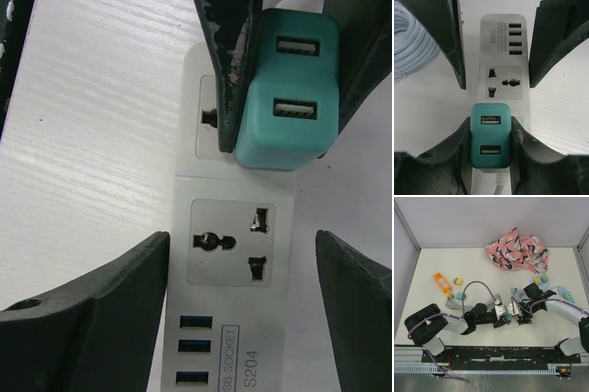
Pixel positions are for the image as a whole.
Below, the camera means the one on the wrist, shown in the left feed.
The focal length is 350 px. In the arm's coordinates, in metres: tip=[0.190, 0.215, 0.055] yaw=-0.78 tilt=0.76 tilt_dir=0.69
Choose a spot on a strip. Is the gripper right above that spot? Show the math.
Strip: pixel (232, 229)
Going straight down, the gripper lands at: (241, 236)
Error right in the picture ≈ -0.005 m
Error up in the picture ≈ 0.006 m
Picture right, in the arm's axes = (cos(yaw), sin(yaw)) = (cos(-0.78), sin(-0.78)) = (0.711, -0.703)
Picture up, in the arm's axes = (-sin(yaw), cos(yaw)) = (0.703, 0.711)
Move = error right × picture right + error up × picture up = -0.005 × (0.711, -0.703) + 0.006 × (0.703, 0.711) = (0.001, 0.008) m
Goal = tip + move = (0.190, 0.215) + (0.001, 0.008) = (0.191, 0.223) m
Distance to move = √(0.001² + 0.008²) = 0.008 m
Lined up (within 0.02 m)? 0.008 < 0.02, so yes
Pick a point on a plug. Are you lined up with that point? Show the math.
Plug: pixel (285, 90)
Going straight down, the gripper lands at: (241, 236)
Error right in the picture ≈ 0.007 m
Error up in the picture ≈ 0.052 m
Picture right, in the arm's axes = (cos(yaw), sin(yaw)) = (cos(-0.78), sin(-0.78)) = (0.711, -0.703)
Picture up, in the arm's axes = (-sin(yaw), cos(yaw)) = (0.703, 0.711)
Move = error right × picture right + error up × picture up = 0.007 × (0.711, -0.703) + 0.052 × (0.703, 0.711) = (0.042, 0.032) m
Goal = tip + move = (0.190, 0.215) + (0.042, 0.032) = (0.232, 0.247) m
Distance to move = √(0.042² + 0.032²) = 0.053 m
Lined up (within 0.02 m)? 0.053 ≥ 0.02, so no
